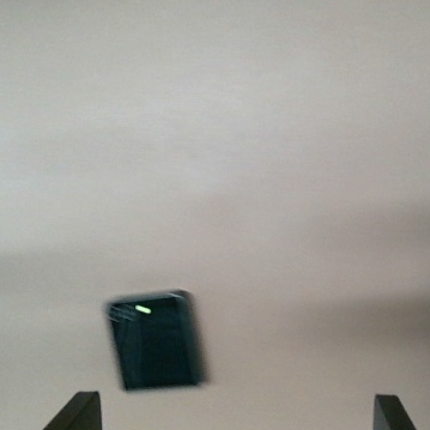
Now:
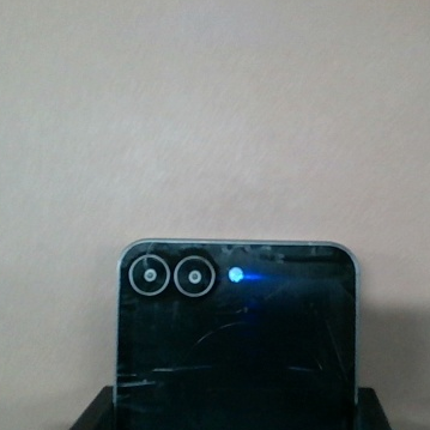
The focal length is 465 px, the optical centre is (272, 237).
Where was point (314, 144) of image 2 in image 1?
[174, 245]
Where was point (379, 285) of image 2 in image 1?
[210, 297]
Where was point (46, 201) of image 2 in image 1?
[81, 283]
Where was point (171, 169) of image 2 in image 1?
[123, 263]
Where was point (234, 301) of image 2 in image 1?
[152, 314]
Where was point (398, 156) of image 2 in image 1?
[207, 244]
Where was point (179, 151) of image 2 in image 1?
[124, 256]
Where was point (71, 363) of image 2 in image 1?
[105, 342]
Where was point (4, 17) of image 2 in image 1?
[46, 212]
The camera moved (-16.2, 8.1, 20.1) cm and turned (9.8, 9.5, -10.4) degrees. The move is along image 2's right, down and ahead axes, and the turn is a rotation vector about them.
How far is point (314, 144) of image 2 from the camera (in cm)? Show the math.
In image 1: (174, 245)
Lens distortion: small
Corrected for the turn = (174, 245) rotated by (-9.8, -9.5, 10.4) degrees = (81, 301)
Parallax in x = 81 - 314 = -233 px
Pixels from centre = 81 - 272 = -191 px
Depth = (focal length × move right - pixels from centre × move ahead) / parallax = (465 × (-16.2) - (-191) × 20.1) / (-233) = (-7533 - (-3839.1)) / (-233) = -3693.9 / (-233) = 15.9 cm
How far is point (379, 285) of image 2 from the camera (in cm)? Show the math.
In image 1: (210, 297)
Lens distortion: small
Corrected for the turn = (210, 297) rotated by (-9.8, -9.5, 10.4) degrees = (107, 364)
Parallax in x = 107 - 379 = -272 px
Pixels from centre = 107 - 272 = -165 px
Depth = (focal length × move right - pixels from centre × move ahead) / parallax = (465 × (-16.2) - (-165) × 20.1) / (-272) = (-7533 - (-3316.5)) / (-272) = -4216.5 / (-272) = 15.5 cm
